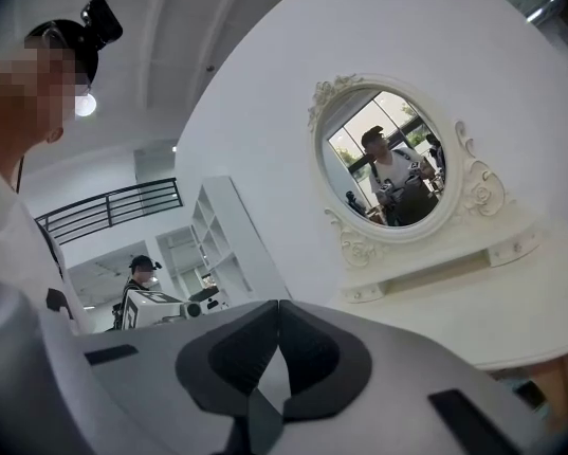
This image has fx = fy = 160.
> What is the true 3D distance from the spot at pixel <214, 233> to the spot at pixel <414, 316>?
The direct distance between the spot at pixel <214, 233> and the spot at pixel <414, 316> works out to 136.6 cm.
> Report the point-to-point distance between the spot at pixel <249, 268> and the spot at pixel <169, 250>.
A string stretched from the spot at pixel <249, 268> to the spot at pixel <169, 250> would measure 301.9 cm.
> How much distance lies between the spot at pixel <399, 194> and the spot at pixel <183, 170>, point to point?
The vector from the spot at pixel <399, 194> to the spot at pixel <183, 170> has a length of 295.3 cm.
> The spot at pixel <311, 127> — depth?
Relative to the camera, the spot at pixel <311, 127> sits at a depth of 61.7 cm.
